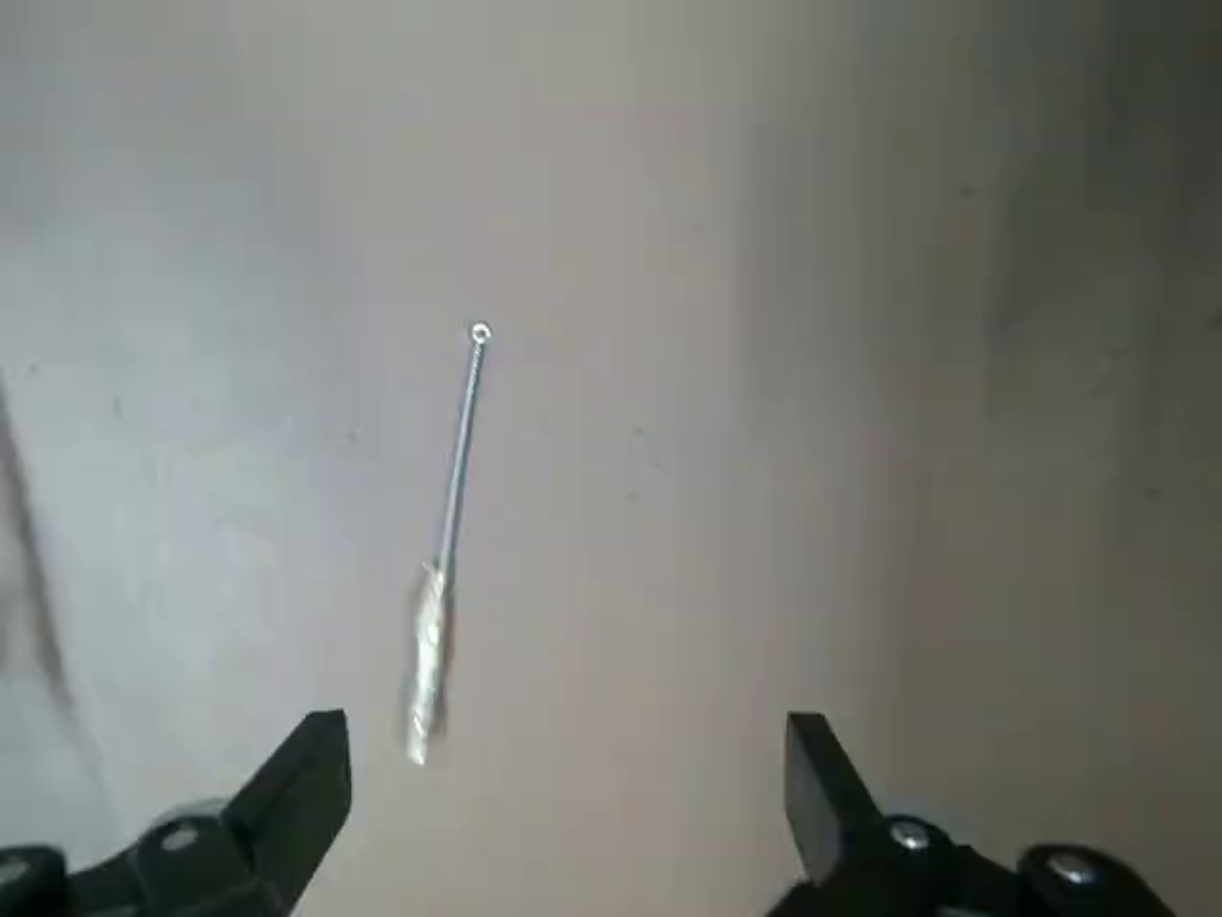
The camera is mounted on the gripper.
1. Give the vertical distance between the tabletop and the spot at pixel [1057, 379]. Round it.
It's 0 centimeters up.
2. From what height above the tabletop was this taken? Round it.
The camera is at 29 centimeters.
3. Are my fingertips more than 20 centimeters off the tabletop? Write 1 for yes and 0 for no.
0
